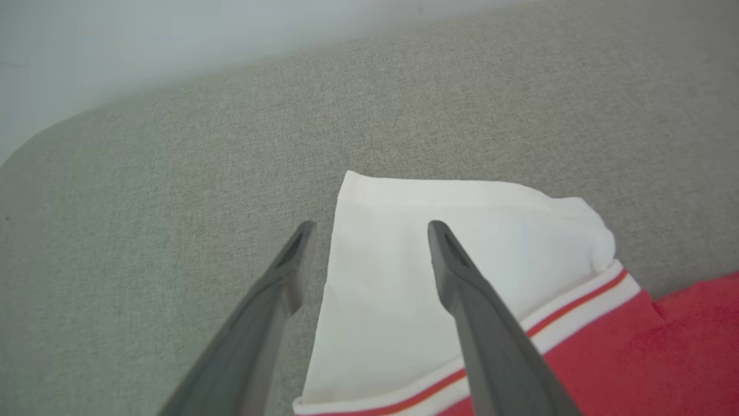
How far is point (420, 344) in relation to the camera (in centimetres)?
13.1

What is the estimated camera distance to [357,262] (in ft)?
0.48

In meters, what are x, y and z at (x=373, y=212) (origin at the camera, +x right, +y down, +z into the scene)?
(0.002, -0.003, 0.154)

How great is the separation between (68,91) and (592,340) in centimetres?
51.2

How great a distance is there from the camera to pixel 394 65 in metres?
0.20

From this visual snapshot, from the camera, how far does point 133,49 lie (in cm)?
27.6

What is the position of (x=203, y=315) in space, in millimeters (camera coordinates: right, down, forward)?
(-90, 53, 147)

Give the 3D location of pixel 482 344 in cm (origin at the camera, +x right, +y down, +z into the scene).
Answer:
(2.6, 2.9, 6.4)

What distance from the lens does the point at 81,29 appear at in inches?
9.69

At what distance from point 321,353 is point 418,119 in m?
0.14

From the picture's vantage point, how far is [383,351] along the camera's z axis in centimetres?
13.2

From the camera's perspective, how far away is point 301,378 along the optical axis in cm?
13.2

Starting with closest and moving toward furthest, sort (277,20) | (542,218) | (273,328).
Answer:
(273,328)
(542,218)
(277,20)

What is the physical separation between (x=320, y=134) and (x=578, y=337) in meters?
0.17

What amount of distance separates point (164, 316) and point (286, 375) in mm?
78

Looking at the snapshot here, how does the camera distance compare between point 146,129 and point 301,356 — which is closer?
point 301,356

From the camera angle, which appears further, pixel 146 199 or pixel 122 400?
pixel 146 199

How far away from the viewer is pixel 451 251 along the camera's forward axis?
0.291 ft

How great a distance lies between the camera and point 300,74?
8.12 inches

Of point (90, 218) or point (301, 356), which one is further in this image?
point (90, 218)

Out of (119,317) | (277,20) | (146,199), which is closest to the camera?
(119,317)

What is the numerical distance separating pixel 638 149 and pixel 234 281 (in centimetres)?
23.9

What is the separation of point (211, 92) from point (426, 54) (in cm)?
16.7
